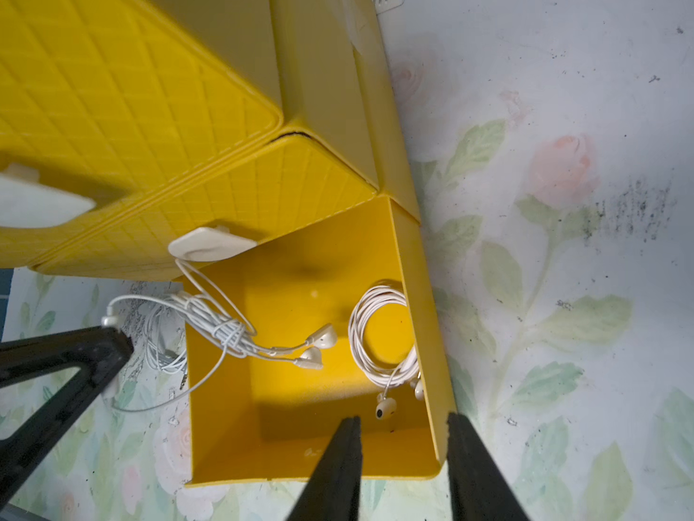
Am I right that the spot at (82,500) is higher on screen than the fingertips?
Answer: no
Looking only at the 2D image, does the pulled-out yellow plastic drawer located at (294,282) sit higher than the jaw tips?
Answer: yes
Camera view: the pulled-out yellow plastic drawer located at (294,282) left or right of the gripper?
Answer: left
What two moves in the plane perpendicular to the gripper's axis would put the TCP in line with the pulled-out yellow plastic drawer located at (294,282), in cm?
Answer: 9.2 cm left, 6.7 cm down
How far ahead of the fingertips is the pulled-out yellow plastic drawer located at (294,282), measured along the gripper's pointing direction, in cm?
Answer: about 18.0 cm
